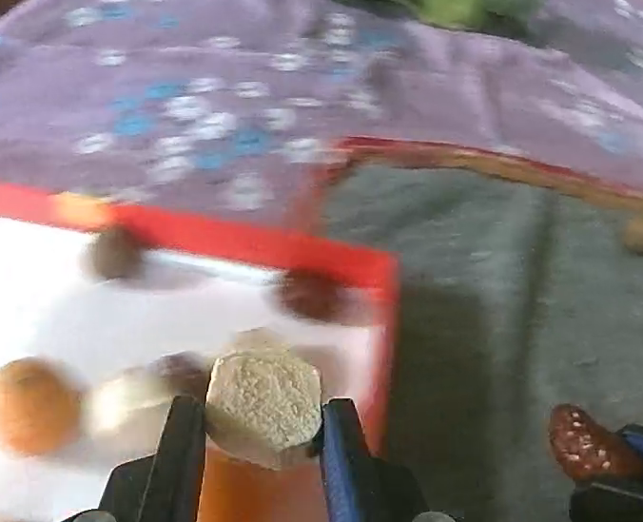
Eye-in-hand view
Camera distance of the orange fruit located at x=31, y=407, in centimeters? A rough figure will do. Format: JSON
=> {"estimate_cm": 16}
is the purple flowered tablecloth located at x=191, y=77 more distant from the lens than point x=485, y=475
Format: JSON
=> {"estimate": true}
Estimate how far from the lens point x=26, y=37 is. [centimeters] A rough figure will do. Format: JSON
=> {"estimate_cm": 39}
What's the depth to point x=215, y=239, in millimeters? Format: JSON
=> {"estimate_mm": 236}
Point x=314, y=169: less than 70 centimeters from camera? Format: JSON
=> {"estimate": true}
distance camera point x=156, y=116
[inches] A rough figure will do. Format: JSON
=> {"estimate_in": 13}
